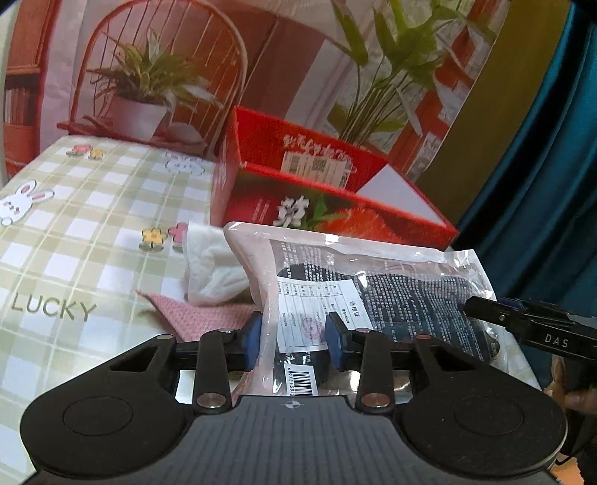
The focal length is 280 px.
camera distance difference the surface at column 499, row 117 vs the pink knitted cloth at column 198, row 317: 345 mm
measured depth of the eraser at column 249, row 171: Not in this picture
the surface at column 288, row 200 distance from viewpoint: 251 mm
the surface at column 286, row 44 or the surface at column 485, row 253 farther away: The surface at column 485, row 253
the red strawberry box at column 254, row 205 range from camera: 249 mm
